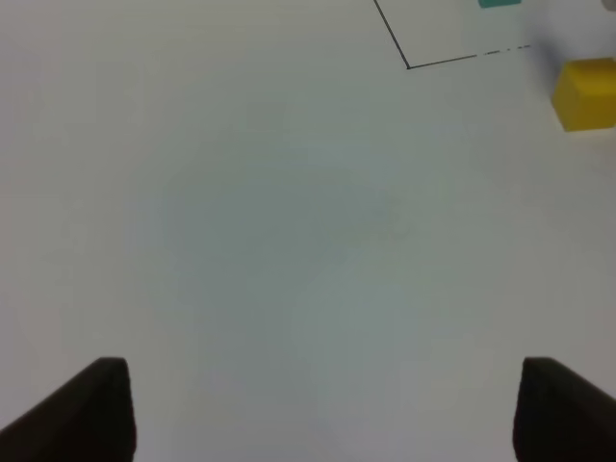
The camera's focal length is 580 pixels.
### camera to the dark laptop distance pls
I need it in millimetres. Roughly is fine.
Not found.

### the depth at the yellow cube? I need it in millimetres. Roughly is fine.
Approximately 465 mm.

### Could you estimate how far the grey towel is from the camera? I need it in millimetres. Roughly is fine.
Grey towel not found.

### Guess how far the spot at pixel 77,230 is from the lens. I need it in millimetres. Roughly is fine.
Approximately 425 mm.

